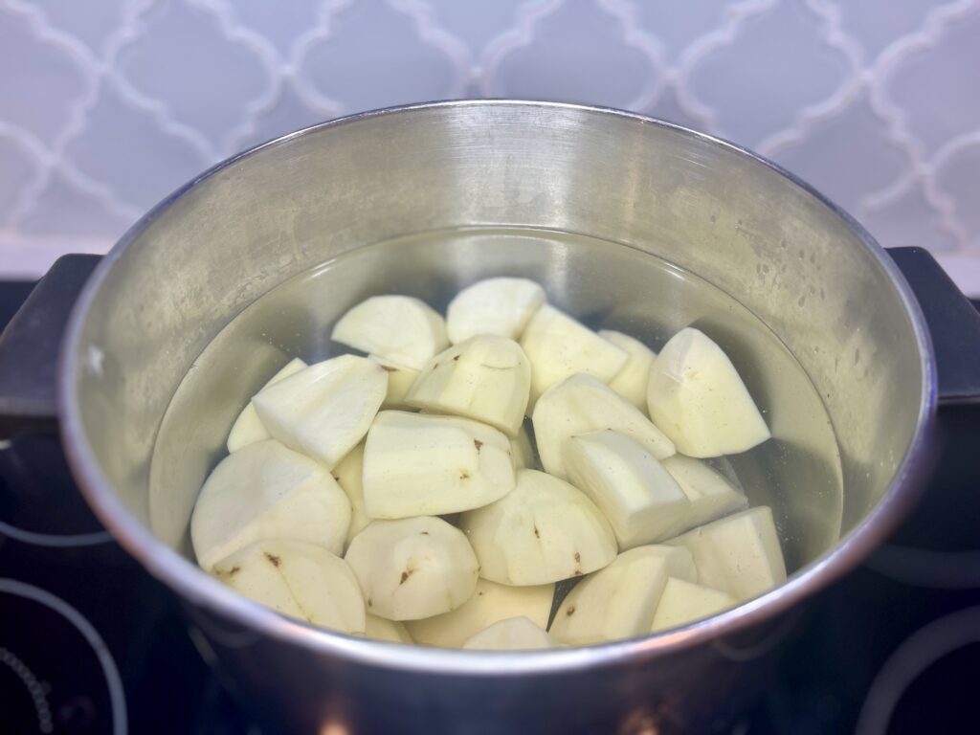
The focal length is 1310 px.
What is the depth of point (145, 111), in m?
0.478
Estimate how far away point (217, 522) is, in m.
0.407
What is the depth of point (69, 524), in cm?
43.6
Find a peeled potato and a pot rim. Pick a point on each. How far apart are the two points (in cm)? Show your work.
Peeled potato: pixel (267, 503), depth ≈ 40.8 cm
Pot rim: pixel (451, 658), depth ≈ 29.8 cm
Difference across the image ≈ 6.5 cm
Depth difference = 40.8 - 29.8 = 11.0 cm
Total distance = √(difference across the image² + depth difference²) = √(6.5² + 11.0²) = 12.8 cm
